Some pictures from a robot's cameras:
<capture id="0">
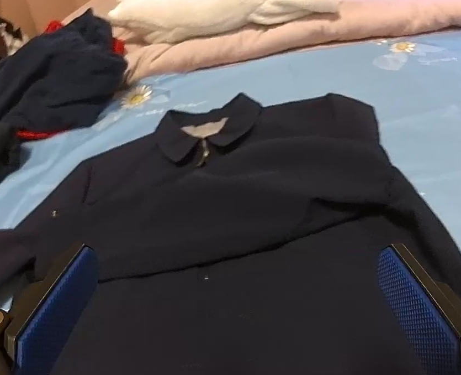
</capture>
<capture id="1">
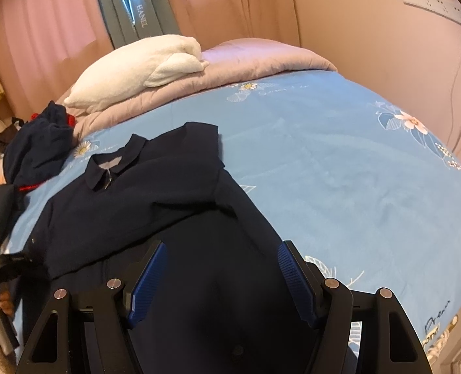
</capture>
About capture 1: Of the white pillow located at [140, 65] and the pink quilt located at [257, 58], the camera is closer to the white pillow.
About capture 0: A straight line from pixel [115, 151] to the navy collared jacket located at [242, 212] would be 29.9 cm long.
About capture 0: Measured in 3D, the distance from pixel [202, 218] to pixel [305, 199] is 10.8 cm.
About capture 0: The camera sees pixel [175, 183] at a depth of 39.9 cm.
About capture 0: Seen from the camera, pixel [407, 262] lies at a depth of 9.8 cm.
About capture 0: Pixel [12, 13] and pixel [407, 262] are 179.8 cm apart.
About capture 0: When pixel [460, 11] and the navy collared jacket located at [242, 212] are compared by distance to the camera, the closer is the navy collared jacket located at [242, 212].
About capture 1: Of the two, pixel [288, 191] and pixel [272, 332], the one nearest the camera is pixel [272, 332].
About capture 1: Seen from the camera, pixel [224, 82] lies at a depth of 61.6 cm.
